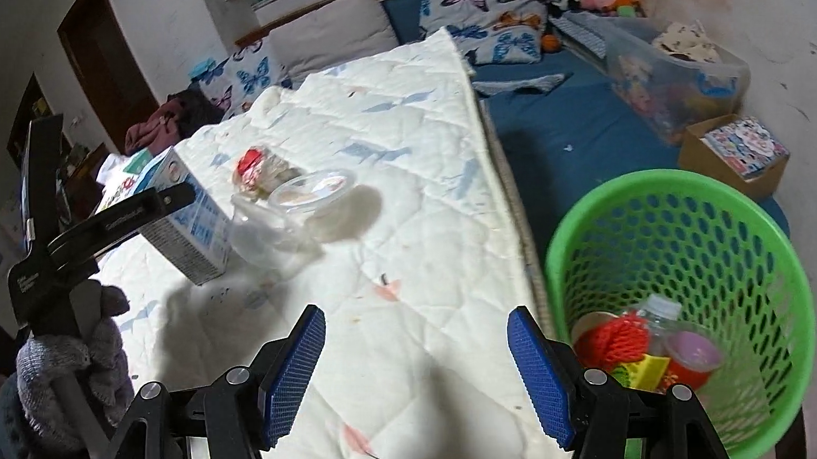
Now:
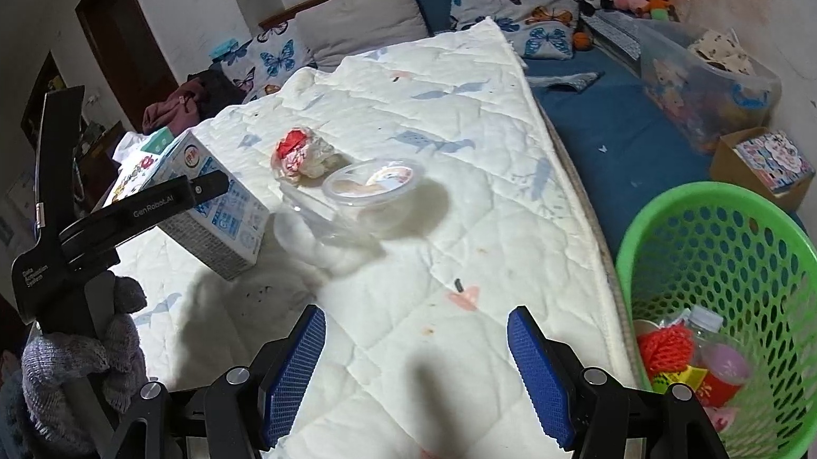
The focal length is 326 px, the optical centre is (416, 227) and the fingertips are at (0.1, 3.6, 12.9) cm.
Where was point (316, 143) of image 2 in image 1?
[270, 159]
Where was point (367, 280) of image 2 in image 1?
[307, 279]
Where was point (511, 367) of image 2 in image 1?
[425, 351]
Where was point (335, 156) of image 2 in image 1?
[289, 170]
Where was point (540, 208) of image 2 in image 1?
[464, 206]
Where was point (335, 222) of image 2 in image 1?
[282, 229]
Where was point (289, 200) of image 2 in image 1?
[240, 211]
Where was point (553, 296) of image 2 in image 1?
[468, 285]
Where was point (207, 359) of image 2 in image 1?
[179, 355]
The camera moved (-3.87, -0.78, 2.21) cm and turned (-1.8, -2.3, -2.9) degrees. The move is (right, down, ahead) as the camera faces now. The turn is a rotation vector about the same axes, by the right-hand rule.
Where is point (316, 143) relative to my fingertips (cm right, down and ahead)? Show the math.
Same point in image 1: (270, 159)
Lens distortion: too large to triangulate
Depth by eye ≈ 27.7 cm
Right of the camera ≈ -9.0 cm
Down from the camera ≈ -7.6 cm
From the fingertips = (right, down, depth) - fingertips = (-9.0, -7.6, 27.7) - (0.1, 3.6, 12.9) = (-9.1, -11.2, 14.8) cm
Is that point where the fingertips would close? no
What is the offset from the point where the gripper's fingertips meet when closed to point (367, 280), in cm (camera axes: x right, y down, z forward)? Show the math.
Same point in image 1: (307, 279)
Lens distortion: too large to triangulate
Depth by eye ≈ 20.4 cm
Right of the camera = (x - centre x) · depth / focal length = (367 - 416) · 20.4 / 326 = -3.1 cm
Down from the camera = (y - centre y) · depth / focal length = (280 - 227) · 20.4 / 326 = 3.3 cm
From the fingertips = (right, down, depth) - fingertips = (-3.1, 3.3, 20.4) - (0.1, 3.6, 12.9) = (-3.2, -0.3, 7.5) cm
Is that point where the fingertips would close? no
